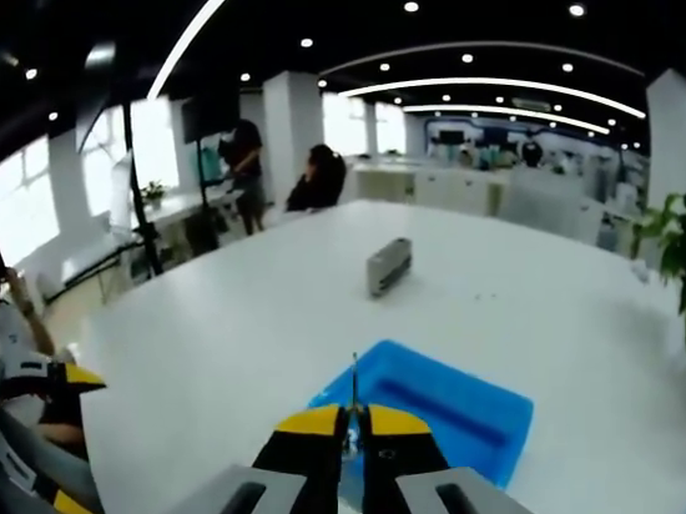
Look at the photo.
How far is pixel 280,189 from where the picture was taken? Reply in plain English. The range from the camera to pixel 280,189 is 164.3 inches.
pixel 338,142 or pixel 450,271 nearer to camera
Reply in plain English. Of the two, pixel 338,142 and pixel 450,271, the one nearest the camera is pixel 450,271.
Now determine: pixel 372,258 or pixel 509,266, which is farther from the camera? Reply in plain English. Of the two, pixel 372,258 and pixel 509,266, the farther is pixel 509,266.
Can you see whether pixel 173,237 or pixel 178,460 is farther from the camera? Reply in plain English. Between pixel 173,237 and pixel 178,460, the more distant from the lens is pixel 173,237.
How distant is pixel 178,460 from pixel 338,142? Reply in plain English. A straight line from pixel 338,142 to pixel 178,460 would be 216.1 inches long.
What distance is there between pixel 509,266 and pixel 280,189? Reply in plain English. Measured point to point, pixel 509,266 and pixel 280,189 are 160.9 inches apart.
